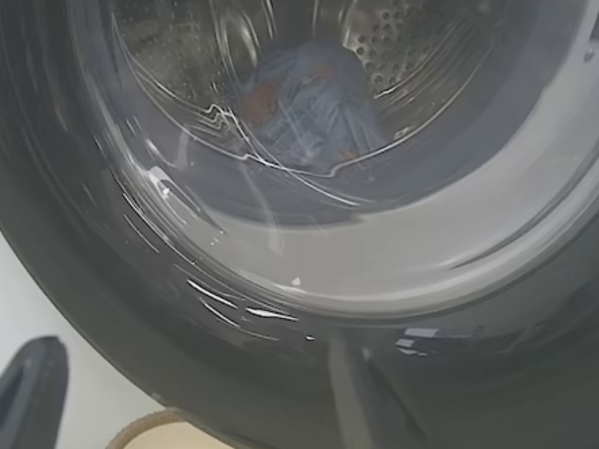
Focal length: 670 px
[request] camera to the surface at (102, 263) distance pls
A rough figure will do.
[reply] 17 inches
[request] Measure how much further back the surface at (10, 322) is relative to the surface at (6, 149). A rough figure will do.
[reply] 4 inches
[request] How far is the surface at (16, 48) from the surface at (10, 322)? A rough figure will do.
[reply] 9 inches
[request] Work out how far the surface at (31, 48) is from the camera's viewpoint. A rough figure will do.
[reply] 15 inches
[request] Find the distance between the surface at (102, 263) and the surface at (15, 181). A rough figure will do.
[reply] 3 inches
